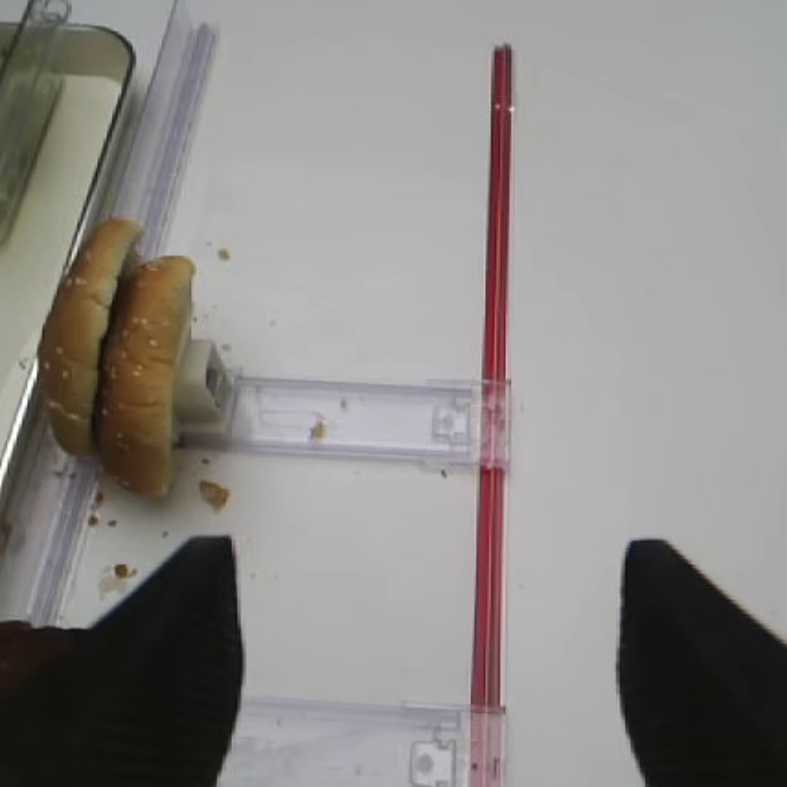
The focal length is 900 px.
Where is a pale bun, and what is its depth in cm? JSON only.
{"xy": [72, 331], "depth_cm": 29.6}
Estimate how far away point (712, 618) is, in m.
0.094
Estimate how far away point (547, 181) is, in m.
0.444
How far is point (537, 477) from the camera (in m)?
0.363
